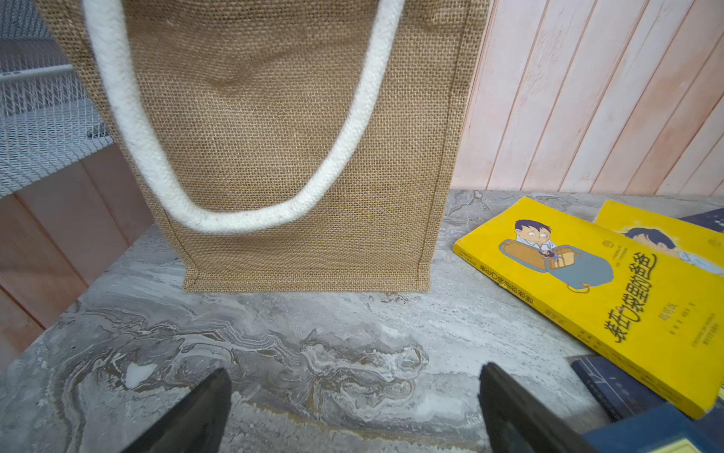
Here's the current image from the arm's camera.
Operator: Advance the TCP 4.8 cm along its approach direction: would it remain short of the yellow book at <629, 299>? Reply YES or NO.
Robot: YES
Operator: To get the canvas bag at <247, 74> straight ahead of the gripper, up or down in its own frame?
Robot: up
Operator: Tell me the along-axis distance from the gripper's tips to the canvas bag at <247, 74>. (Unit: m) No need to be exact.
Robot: about 0.12 m
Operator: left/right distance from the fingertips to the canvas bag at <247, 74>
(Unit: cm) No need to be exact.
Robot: left 7 cm
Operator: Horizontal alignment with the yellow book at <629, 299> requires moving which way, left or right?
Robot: right
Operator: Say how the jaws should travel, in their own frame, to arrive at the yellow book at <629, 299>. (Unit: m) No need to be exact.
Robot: right 0.25 m, down 0.07 m, forward 0.12 m
